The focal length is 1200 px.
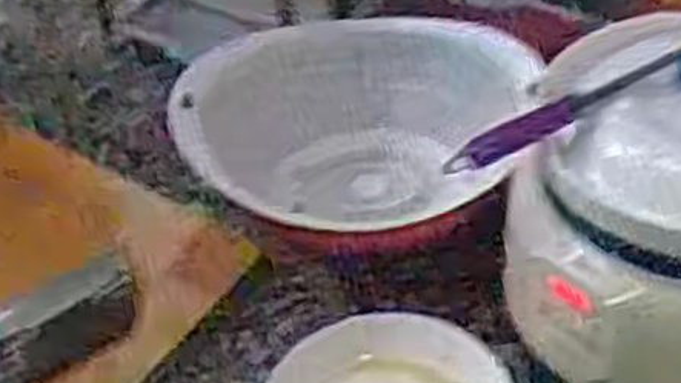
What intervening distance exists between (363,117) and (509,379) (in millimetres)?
307

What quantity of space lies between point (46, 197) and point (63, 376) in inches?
6.42

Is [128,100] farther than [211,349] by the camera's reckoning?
Yes

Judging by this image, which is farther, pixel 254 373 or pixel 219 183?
pixel 219 183

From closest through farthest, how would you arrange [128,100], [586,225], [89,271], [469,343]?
[586,225], [469,343], [89,271], [128,100]

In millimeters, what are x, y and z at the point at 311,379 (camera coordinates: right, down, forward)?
(-21, 133, 844)

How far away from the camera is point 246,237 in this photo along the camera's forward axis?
2.985ft

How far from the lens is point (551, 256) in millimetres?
731

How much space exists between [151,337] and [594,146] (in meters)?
0.360

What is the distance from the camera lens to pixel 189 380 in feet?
2.815

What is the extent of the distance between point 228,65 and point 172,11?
0.297 feet

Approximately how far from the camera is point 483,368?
82.2 cm

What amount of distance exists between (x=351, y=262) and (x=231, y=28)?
340mm

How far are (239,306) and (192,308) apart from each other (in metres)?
0.035

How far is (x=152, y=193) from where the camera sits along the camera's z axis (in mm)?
951

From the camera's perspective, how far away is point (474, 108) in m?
0.961

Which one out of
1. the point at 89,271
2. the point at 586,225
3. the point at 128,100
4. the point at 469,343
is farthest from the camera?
the point at 128,100

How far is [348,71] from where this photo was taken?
101.7cm

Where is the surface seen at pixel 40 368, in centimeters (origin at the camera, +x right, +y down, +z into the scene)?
(-21.8, 12.9, 88.1)

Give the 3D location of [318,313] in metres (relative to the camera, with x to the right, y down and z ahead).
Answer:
(-0.016, 0.090, 0.884)

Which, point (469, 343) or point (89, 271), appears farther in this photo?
point (89, 271)

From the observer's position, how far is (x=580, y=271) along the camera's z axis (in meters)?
0.723

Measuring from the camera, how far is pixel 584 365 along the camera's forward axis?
2.625 feet
